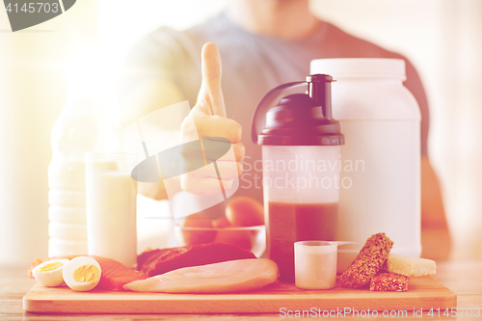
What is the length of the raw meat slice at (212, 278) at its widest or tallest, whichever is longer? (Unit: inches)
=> 6.4 inches
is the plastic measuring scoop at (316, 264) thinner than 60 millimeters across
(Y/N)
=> Y
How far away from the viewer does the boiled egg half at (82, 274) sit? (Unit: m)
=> 0.719 meters
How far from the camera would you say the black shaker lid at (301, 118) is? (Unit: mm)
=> 742 millimeters
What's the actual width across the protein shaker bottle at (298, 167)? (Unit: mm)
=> 85 millimeters
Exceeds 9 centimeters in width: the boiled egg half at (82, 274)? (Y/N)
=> N
